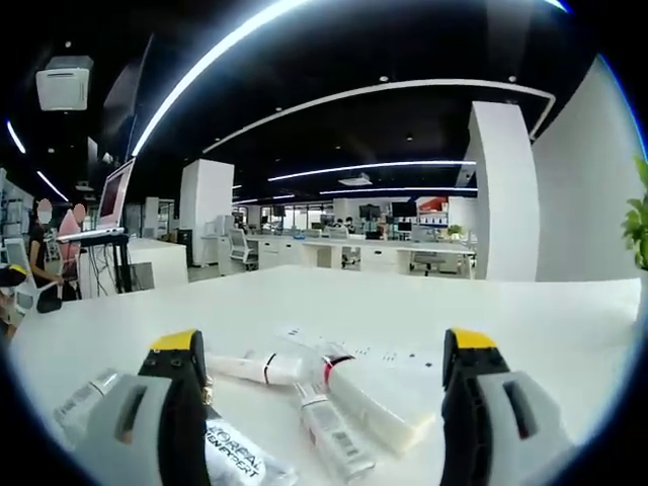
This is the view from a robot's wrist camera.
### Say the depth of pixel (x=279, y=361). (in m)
~0.22 m

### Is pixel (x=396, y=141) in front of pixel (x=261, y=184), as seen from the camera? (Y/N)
Y

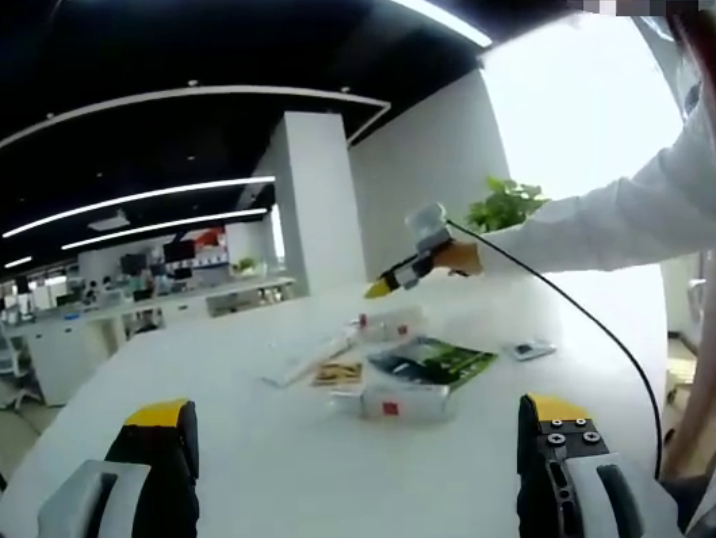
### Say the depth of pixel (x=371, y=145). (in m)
~3.17 m

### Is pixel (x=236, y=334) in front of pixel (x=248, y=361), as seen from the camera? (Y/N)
N

